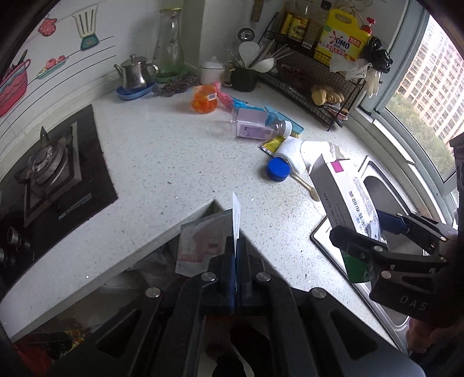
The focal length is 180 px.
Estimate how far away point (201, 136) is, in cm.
35.7
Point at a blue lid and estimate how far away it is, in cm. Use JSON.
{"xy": [277, 169], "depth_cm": 31.7}
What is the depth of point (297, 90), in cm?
48.0
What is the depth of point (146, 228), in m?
0.241
